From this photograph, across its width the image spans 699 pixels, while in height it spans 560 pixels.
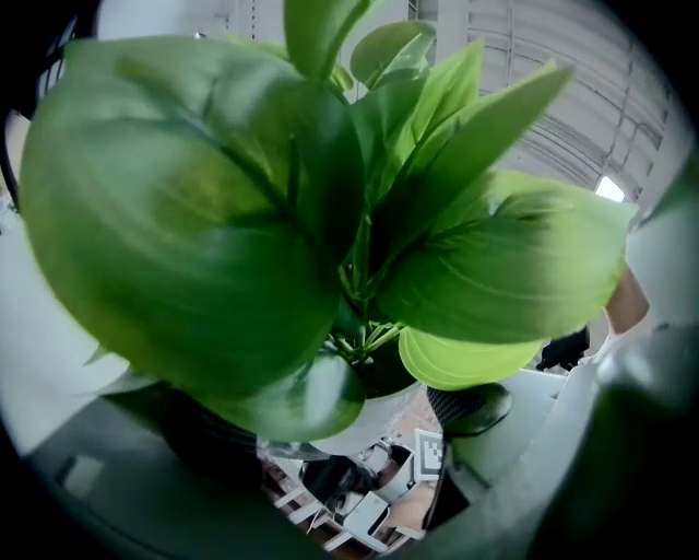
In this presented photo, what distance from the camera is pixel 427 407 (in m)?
1.324
